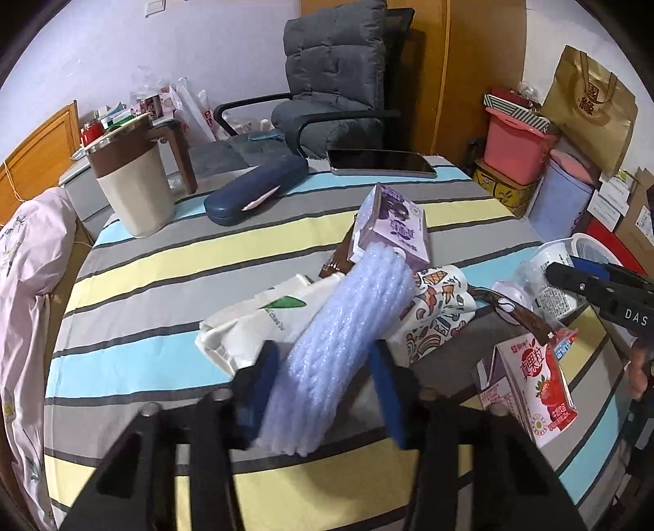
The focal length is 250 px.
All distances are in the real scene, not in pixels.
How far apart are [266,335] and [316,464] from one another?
2.95 inches

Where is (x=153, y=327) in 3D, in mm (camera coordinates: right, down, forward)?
(-130, 36, 159)

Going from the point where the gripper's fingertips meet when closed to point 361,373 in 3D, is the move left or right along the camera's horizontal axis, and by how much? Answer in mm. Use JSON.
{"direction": "right", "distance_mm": 23}

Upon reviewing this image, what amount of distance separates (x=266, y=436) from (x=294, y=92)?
2.682 feet

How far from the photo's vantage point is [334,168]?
0.308m

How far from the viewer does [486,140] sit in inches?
23.43

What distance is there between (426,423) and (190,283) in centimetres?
19.4

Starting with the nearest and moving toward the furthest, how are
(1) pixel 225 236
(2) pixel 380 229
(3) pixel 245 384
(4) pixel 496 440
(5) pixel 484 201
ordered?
(4) pixel 496 440 → (3) pixel 245 384 → (2) pixel 380 229 → (1) pixel 225 236 → (5) pixel 484 201

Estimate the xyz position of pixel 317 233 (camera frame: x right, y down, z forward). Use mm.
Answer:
(-6, -44, 229)

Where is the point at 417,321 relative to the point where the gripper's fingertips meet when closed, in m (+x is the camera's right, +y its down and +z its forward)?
(0.053, -0.012, 0.001)

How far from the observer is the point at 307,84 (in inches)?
20.80

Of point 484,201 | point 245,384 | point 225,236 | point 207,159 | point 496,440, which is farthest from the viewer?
point 207,159

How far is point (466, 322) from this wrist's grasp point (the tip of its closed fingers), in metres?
0.098

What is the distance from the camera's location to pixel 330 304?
0.397 ft

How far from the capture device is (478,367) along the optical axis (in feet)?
0.434

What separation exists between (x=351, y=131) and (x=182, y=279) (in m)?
0.424

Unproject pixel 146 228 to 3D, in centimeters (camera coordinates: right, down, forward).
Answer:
(-20.2, -5.9, 23.1)

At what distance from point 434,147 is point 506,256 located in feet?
1.630

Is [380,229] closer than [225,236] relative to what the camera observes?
Yes

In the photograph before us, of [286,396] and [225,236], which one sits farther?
[225,236]

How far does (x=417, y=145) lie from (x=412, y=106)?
0.370 feet

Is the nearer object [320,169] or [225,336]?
[225,336]

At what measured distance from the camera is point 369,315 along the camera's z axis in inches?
4.55

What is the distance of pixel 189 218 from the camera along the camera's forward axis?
252 mm

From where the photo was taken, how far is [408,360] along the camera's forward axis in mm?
138

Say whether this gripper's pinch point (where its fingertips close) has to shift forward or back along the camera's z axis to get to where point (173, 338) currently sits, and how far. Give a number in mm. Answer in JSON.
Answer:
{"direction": "forward", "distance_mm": 24}

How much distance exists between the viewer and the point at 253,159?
474 mm
